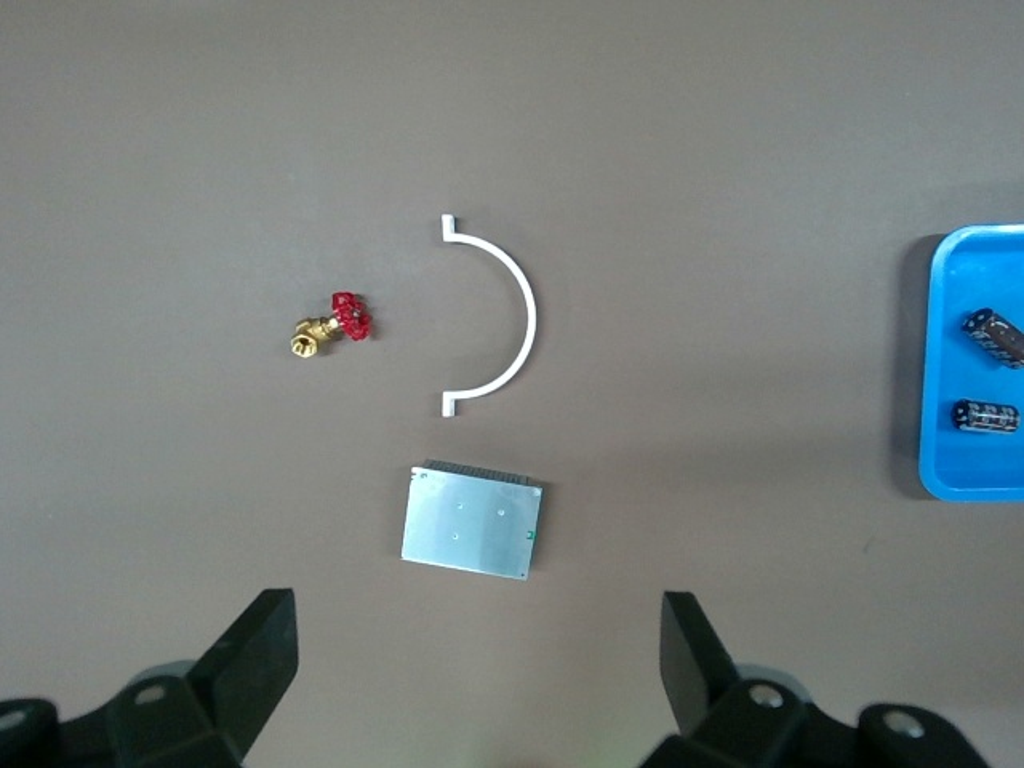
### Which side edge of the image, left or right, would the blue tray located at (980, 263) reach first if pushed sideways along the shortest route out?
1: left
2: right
2

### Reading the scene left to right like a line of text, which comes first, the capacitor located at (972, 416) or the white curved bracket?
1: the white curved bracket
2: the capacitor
1

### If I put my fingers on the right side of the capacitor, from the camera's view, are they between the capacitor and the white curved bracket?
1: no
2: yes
1

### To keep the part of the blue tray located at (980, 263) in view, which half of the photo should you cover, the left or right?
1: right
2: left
2

